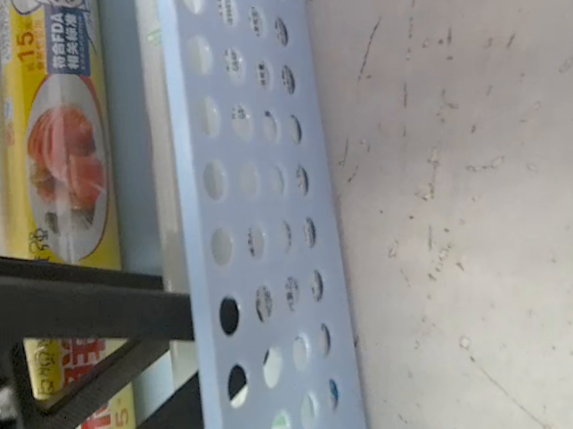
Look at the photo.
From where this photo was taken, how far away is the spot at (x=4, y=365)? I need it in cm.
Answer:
13.3 cm
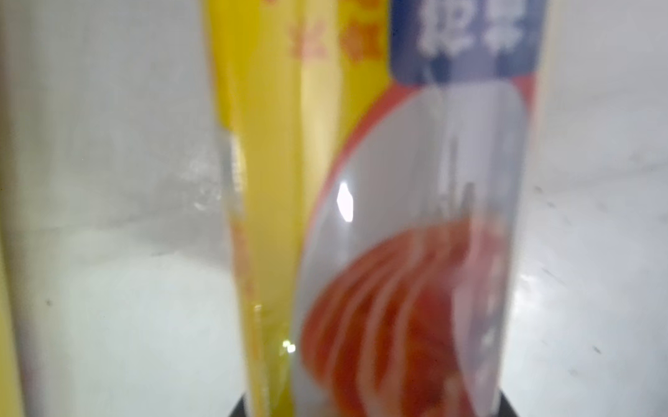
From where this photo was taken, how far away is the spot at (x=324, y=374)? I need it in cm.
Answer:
5.7 cm
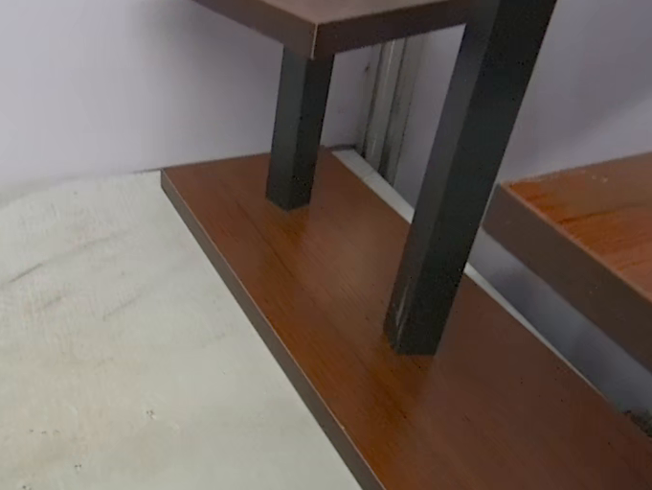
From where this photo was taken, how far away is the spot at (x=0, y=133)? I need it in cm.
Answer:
48.1 cm
